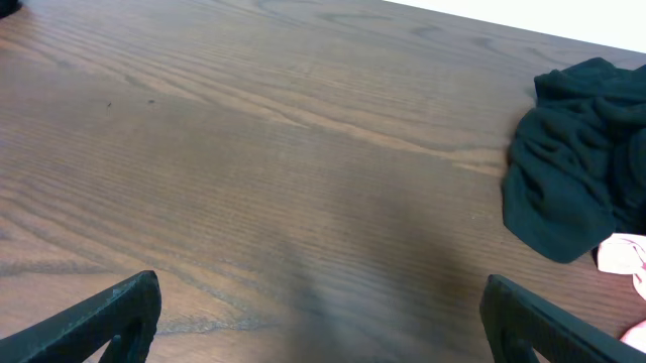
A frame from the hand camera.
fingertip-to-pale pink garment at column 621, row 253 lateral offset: 22.1 cm right
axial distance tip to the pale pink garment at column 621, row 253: 12.5 cm
